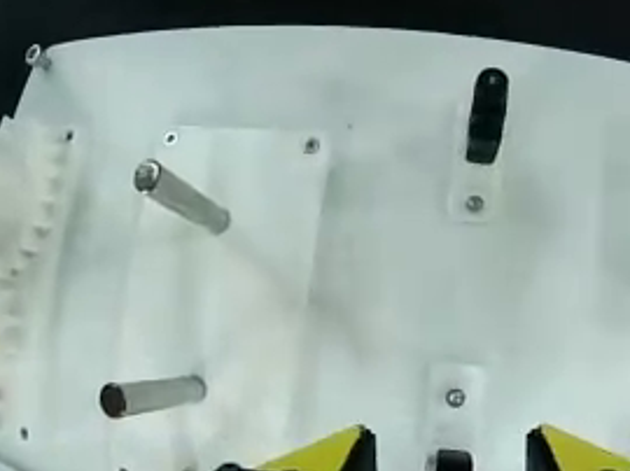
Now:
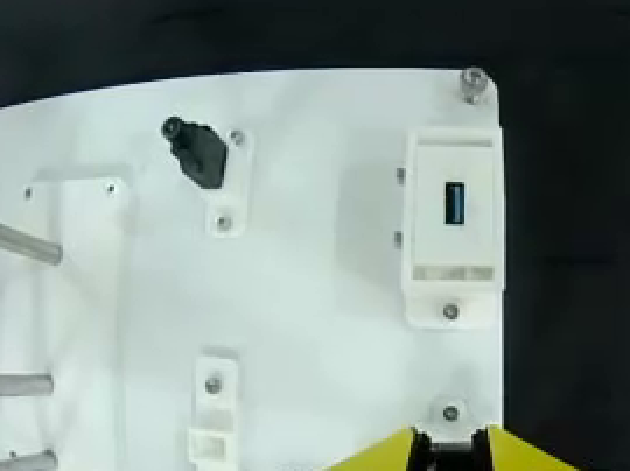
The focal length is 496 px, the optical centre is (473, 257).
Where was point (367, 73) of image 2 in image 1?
[615, 67]
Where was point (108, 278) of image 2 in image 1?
[300, 257]
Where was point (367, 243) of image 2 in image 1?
[622, 243]
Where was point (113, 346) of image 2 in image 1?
[304, 342]
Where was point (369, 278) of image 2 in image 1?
[625, 280]
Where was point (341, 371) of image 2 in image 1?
[603, 377]
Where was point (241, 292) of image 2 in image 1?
[491, 287]
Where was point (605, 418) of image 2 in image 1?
out of view
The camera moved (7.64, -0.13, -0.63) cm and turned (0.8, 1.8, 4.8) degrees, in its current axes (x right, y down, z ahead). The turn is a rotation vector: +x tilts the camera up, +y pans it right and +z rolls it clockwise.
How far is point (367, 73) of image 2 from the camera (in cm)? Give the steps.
Same point in image 1: (615, 67)
Lens distortion: too large to triangulate
Estimated depth ≈ 16.6 cm
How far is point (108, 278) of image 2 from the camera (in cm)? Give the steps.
Same point in image 1: (300, 257)
Lens distortion: too large to triangulate
Estimated depth ≈ 14.2 cm
